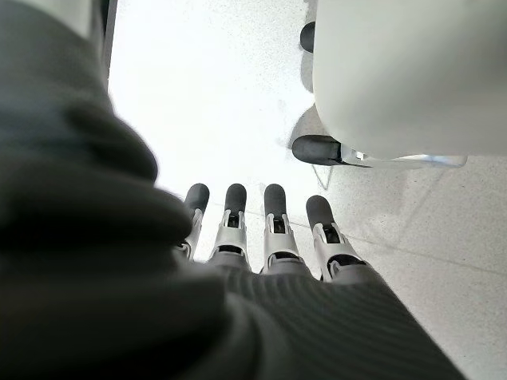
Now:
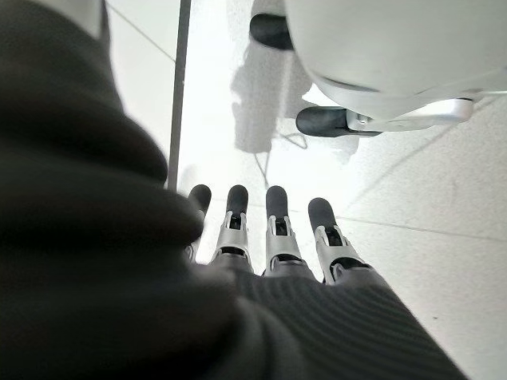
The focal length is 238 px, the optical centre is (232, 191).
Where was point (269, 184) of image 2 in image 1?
[178, 181]
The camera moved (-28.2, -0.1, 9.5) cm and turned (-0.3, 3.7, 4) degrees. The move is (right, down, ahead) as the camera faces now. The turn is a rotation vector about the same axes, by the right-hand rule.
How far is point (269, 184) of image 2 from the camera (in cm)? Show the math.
Same point in image 1: (178, 181)
Lens distortion: small
Without the rotation = (178, 181) rotated by (0.3, -3.7, -4) degrees = (161, 184)
Parallax in x = 161 - 269 = -108 px
Pixels from centre = 161 - 232 = -71 px
Depth = (focal length * move right - pixels from centre * move ahead) / parallax = (238 * (-28.2) - (-71) * 9.5) / (-108) = (-6711.6 - (-674.5)) / (-108) = -6037.1 / (-108) = 55.9 cm
